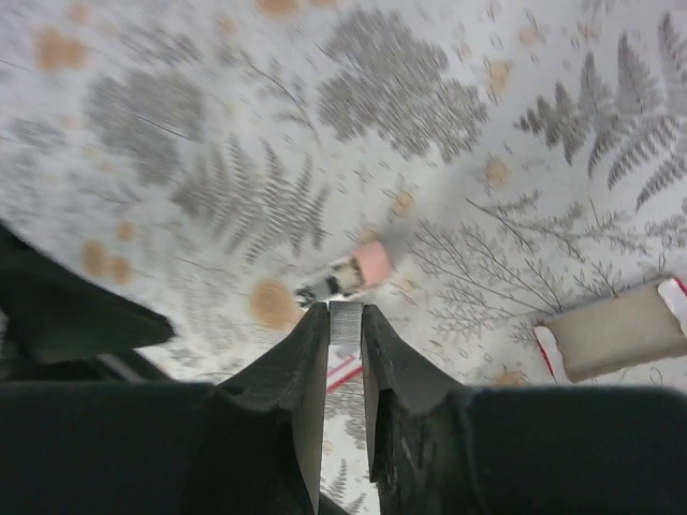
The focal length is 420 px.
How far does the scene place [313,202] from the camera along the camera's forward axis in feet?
1.022

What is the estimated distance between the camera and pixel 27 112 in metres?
0.450

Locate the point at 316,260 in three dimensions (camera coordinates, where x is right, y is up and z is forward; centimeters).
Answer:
(-2.3, 0.2, 31.4)

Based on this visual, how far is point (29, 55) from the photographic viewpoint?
442mm

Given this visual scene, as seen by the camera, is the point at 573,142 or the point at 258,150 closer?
the point at 573,142

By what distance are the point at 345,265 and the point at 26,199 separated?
0.401 metres

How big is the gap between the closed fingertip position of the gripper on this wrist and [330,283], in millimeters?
140

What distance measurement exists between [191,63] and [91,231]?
0.642 ft

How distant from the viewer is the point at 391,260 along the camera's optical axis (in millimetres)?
289

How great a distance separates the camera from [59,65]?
0.423 metres

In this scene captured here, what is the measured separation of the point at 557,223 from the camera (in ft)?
0.807

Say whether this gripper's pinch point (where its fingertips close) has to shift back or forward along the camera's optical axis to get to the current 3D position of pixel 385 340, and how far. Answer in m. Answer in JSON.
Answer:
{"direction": "back", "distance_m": 0.045}

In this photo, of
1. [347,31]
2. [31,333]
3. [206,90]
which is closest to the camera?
[31,333]

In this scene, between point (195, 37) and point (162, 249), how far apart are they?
184 mm

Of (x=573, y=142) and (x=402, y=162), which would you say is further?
(x=402, y=162)

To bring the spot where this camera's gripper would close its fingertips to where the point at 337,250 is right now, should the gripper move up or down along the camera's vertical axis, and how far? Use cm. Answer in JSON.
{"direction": "up", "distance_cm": 2.7}

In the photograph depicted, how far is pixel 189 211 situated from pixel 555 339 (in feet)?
0.975

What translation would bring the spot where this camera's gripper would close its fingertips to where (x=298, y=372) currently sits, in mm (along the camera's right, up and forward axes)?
(-9, -4, -65)

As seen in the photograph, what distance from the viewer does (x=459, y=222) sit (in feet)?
0.883

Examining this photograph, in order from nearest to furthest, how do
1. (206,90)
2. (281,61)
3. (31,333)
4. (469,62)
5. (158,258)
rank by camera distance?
(31,333), (469,62), (281,61), (206,90), (158,258)

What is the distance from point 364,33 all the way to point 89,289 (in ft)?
0.769

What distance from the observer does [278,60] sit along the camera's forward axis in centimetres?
31.7

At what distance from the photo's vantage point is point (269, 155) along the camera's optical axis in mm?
325

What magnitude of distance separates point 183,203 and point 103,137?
0.121 meters

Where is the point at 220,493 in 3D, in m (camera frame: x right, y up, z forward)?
(-0.011, -0.021, 0.037)

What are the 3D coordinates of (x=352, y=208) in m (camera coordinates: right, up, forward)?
(0.004, 0.038, 0.299)
